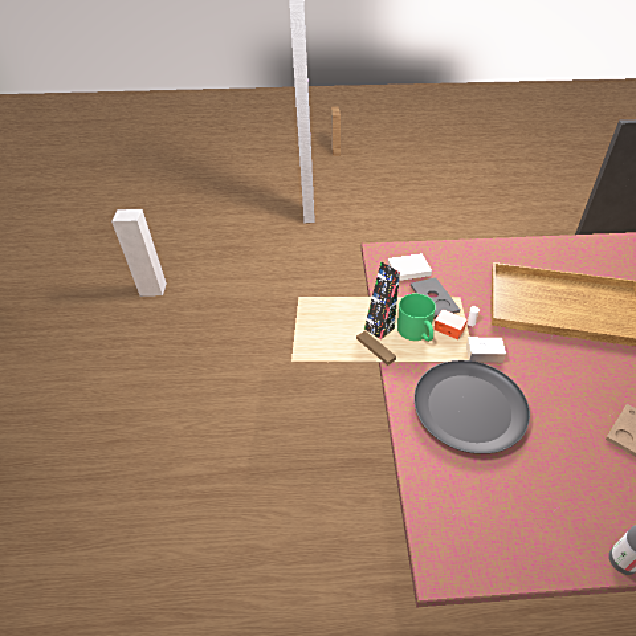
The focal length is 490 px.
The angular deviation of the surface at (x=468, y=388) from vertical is 90 deg.
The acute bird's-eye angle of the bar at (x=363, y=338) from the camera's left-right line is 53 deg.
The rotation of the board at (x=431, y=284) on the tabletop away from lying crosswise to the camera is 73 deg.
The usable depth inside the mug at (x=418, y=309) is 69 mm.
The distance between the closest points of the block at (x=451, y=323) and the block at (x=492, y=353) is 24 mm.
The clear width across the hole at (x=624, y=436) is 31 mm.
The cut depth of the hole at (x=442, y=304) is 4 mm.
